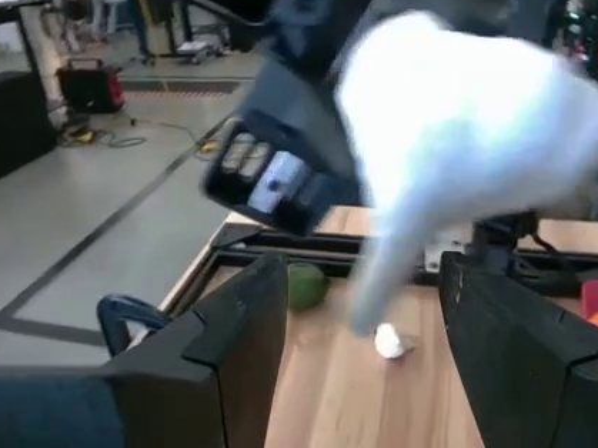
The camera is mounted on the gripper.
claw tip to the green fruit at (310, 283) distance: 45 centimetres
